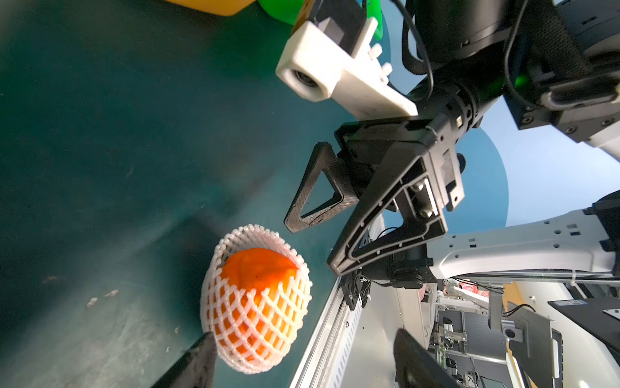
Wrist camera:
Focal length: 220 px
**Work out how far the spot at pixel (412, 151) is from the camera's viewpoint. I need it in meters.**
0.133 metres

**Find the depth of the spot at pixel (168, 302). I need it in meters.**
0.150 metres

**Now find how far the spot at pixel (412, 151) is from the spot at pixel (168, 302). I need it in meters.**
0.186 metres

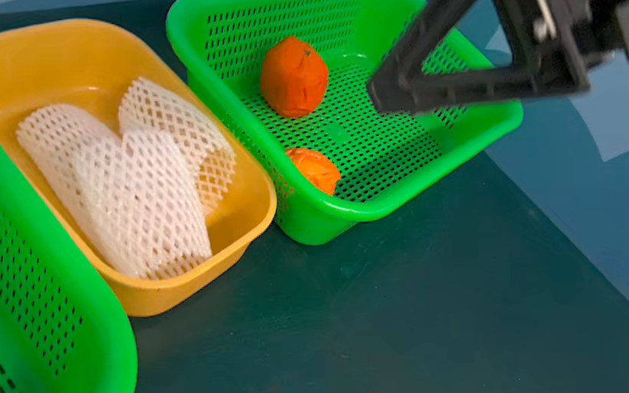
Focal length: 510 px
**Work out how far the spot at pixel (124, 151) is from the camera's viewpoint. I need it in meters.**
0.349 metres

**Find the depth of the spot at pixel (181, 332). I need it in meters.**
0.382 metres

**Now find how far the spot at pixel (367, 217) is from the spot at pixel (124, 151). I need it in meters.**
0.180 metres

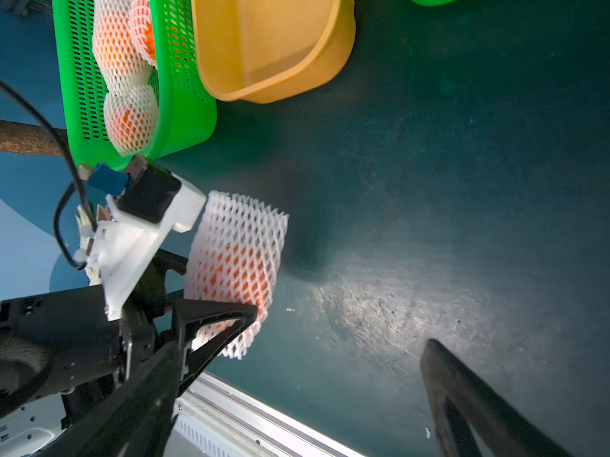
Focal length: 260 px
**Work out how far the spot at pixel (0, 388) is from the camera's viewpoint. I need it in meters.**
0.144 metres

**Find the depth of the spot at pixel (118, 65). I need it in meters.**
0.341 metres

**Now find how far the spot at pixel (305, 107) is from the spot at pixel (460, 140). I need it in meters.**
0.154 metres

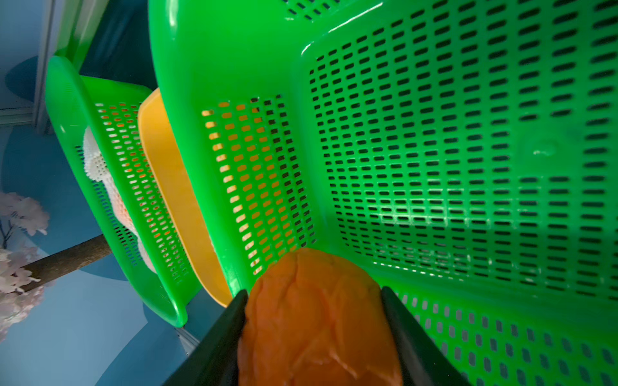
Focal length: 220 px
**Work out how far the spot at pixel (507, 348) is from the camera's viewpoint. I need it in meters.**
0.139 metres

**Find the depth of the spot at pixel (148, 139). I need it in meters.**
0.262 metres

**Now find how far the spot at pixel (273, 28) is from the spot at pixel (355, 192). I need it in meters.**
0.135 metres

